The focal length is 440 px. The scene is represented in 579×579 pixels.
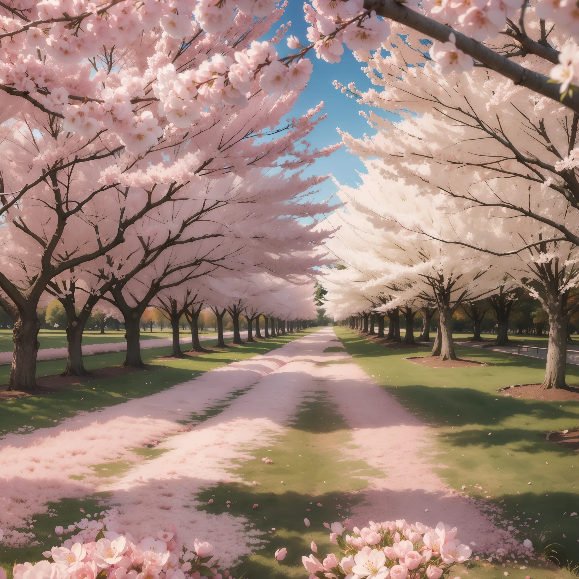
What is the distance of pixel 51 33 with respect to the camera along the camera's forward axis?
154 inches

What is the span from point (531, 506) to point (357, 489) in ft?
7.86

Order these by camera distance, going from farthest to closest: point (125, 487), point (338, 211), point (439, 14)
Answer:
1. point (338, 211)
2. point (125, 487)
3. point (439, 14)

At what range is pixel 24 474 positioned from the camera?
6.74 meters

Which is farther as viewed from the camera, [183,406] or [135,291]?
[135,291]

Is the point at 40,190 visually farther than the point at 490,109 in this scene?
Yes

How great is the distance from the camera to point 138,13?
139 inches

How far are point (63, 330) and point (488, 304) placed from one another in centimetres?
6813

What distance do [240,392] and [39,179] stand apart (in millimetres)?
12542

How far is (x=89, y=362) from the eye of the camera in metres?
25.2

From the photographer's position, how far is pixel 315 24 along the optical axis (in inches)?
146

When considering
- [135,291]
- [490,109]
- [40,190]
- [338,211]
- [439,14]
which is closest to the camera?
[439,14]

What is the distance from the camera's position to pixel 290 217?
19080 millimetres

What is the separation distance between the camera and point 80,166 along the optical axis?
1678 centimetres

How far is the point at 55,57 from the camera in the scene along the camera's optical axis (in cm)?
406

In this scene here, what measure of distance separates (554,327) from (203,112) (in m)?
11.8

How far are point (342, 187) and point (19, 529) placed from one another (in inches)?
681

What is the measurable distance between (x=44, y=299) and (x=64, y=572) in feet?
81.1

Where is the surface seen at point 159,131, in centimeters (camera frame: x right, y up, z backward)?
(-125, 151, -427)

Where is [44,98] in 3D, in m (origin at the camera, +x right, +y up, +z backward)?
(-2.34, 1.82, -4.25)

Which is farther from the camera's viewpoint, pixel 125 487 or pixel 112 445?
pixel 112 445

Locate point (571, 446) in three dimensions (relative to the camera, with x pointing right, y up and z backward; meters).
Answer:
(5.42, -3.01, -8.44)

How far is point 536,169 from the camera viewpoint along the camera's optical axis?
9074mm
